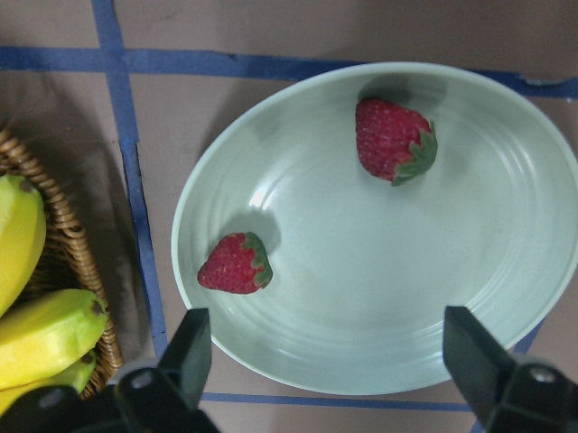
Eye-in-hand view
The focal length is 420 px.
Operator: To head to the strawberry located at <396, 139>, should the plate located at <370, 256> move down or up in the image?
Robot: up
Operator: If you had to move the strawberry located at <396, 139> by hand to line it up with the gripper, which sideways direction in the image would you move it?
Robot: left
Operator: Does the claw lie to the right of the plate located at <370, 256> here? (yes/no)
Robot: no
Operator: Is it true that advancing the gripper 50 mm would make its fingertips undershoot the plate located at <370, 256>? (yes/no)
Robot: yes
